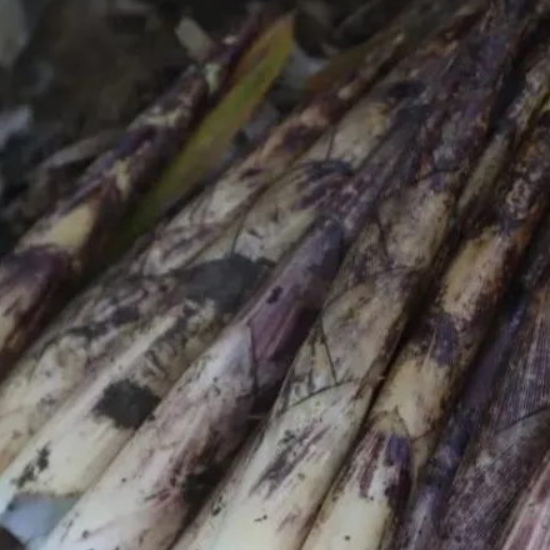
Input: Q: distance between the point at (14, 193) and the dried leaf at (216, 128) in mm? Just the number.
Output: 126
Input: What is the depth value of the dried leaf at (216, 128) in mm? Just the number.
Output: 829
Input: Quick one: depth of the point at (85, 116) in mm? Just the number.
Output: 877
Input: Distance from the point at (85, 116) to the point at (501, 165) in mm? Just the number.
Output: 279
